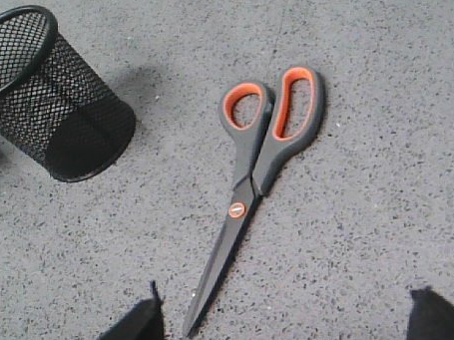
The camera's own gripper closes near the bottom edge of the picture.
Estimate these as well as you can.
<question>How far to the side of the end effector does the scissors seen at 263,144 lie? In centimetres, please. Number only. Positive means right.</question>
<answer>-1.4</answer>
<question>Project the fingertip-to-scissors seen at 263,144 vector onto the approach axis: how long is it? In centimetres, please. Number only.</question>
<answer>21.7</answer>
